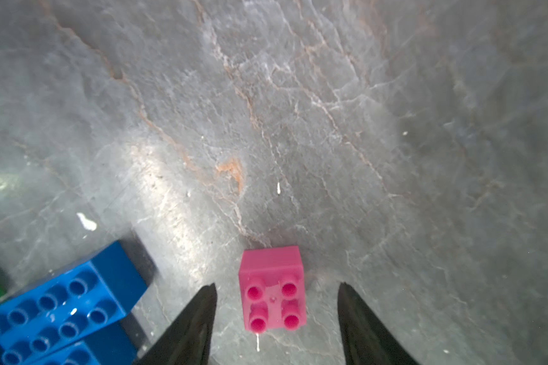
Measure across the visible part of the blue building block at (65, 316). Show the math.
Real size ≈ 3.0 cm
Endpoints: (46, 281), (78, 339)
Size in the image = √((78 − 46)² + (339 − 281)²) = 66 px
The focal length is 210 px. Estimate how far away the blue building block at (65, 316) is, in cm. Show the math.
Distance from the camera = focal length × real size / size in the image = 210 × 3.0 / 66 = 9.5 cm
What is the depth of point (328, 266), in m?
0.125
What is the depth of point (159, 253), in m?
0.120
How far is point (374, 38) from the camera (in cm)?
10.4
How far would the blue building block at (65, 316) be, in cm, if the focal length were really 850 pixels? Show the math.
Distance from the camera = focal length × real size / size in the image = 850 × 3.0 / 66 = 38.6 cm
